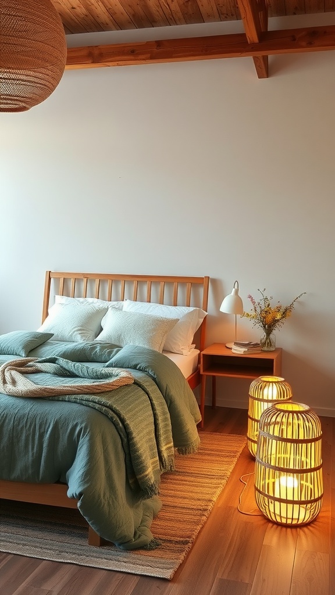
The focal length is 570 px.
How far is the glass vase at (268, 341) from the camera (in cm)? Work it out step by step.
Endpoints: (271, 333), (271, 351)
Physical span ≈ 12.9 cm
Apparent span = 351 − 333 = 18 px
Distance = focal length × physical span / apparent span = 570 × 12.9 / 18 = 408.5 cm
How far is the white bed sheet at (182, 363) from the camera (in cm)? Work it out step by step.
Endpoints: (163, 354), (199, 354)
Physical span ≈ 25.3 cm
Apparent span = 199 − 163 = 36 px
Distance = focal length × physical span / apparent span = 570 × 25.3 / 36 = 400.6 cm
